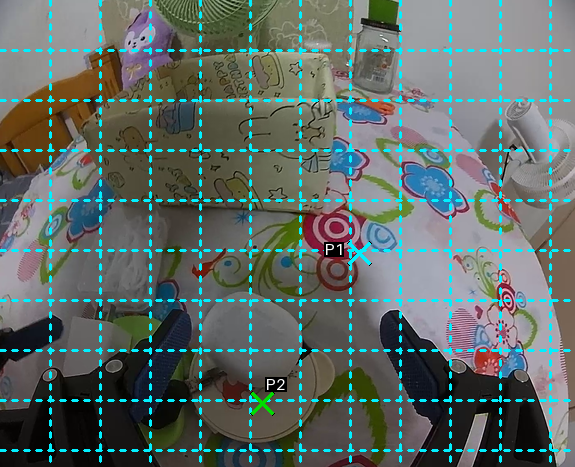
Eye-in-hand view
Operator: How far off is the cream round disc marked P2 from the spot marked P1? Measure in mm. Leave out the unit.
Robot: 123
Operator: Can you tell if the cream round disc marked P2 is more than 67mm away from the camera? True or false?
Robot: true
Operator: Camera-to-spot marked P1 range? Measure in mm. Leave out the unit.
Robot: 184
